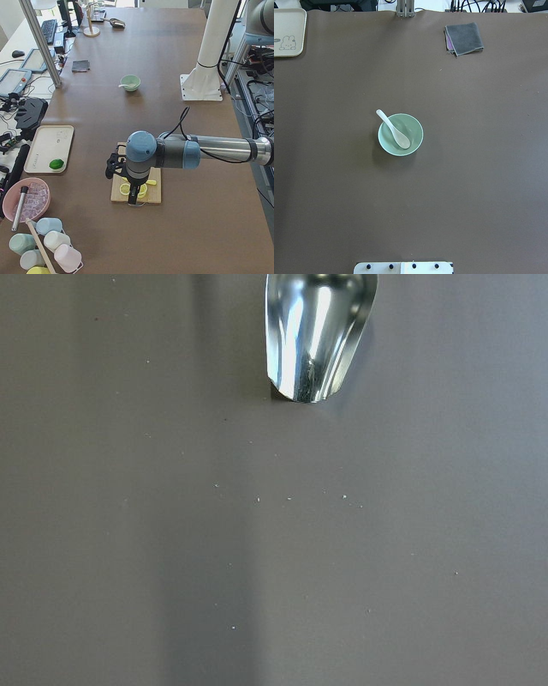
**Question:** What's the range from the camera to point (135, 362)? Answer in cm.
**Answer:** Approximately 39.2 cm.

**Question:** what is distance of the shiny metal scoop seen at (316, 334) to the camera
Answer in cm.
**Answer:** Somewhere near 36.1 cm.

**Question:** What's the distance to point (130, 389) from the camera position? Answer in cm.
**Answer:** Its depth is about 39.0 cm.

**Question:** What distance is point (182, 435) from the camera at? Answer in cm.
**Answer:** 38.4 cm.

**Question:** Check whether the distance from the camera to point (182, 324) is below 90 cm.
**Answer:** Yes

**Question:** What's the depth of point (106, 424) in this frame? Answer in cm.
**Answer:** About 38.9 cm from the camera.

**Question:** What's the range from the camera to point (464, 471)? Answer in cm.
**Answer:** 36.5 cm, roughly.

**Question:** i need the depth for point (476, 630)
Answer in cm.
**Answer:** Roughly 35.4 cm from the viewpoint.

